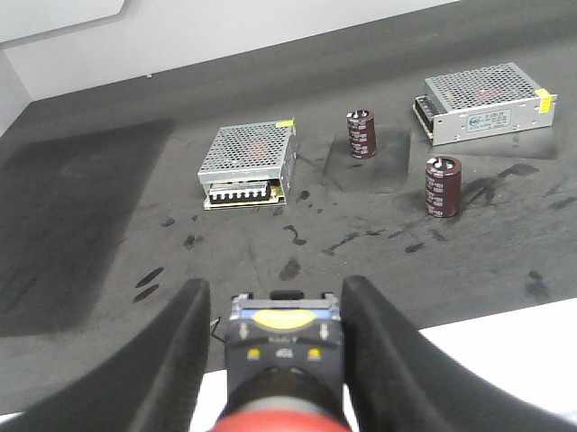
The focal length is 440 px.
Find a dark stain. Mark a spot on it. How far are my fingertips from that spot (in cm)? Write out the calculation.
Where the fingertips would meet: pixel (277, 307), depth ≈ 12.0 cm
Dark stain: pixel (291, 270), depth ≈ 40.7 cm
Ahead = object depth - fingertip depth = 40.7 - 12.0 = 28.7 cm
Right of the fingertips ≈ 1.4 cm
Down from the fingertips ≈ 3.7 cm
Distance = √(ahead² + right² + down²) = √(28.7² + 1.4² + 3.7²) = 29.0 cm
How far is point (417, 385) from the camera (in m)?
0.068
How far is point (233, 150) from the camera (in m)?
0.528
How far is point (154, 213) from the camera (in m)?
0.526
